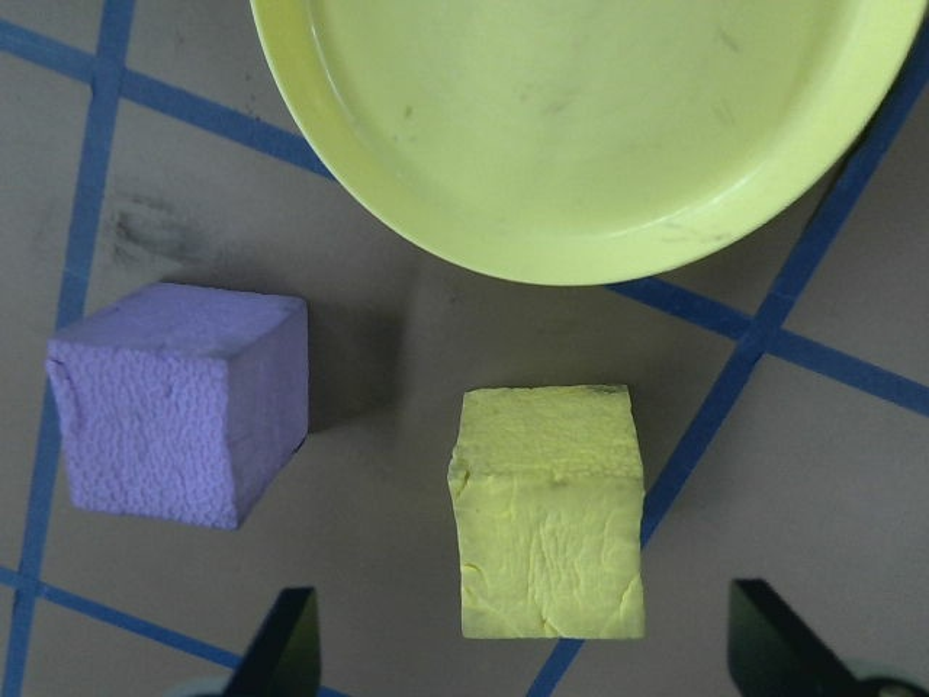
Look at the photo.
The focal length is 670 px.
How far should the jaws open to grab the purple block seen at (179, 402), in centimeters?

It measures about 8.6cm.

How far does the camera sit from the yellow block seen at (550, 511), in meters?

I'd say 0.197m.

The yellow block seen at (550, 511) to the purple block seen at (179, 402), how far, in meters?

Straight line: 0.112m.

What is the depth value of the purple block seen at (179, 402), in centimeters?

Looks like 19.4cm.

